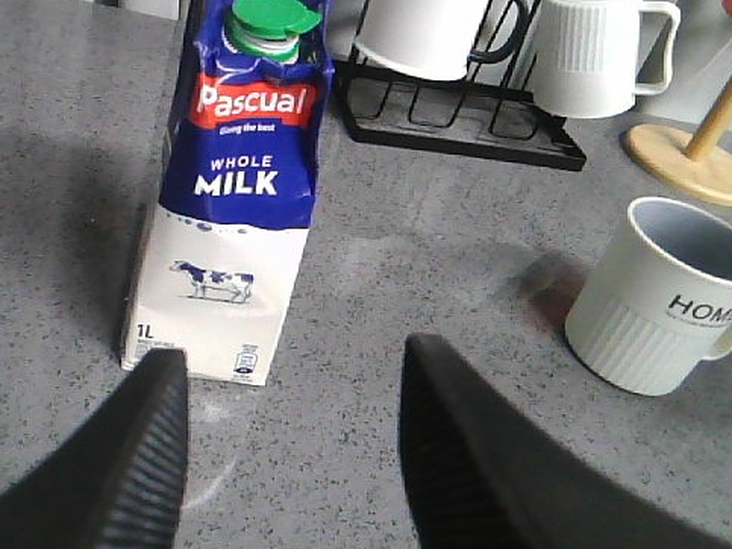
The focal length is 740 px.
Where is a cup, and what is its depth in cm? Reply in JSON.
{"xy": [676, 287], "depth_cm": 41.6}
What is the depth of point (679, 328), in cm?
42.7
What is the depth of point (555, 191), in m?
0.651
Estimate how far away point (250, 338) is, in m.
0.364
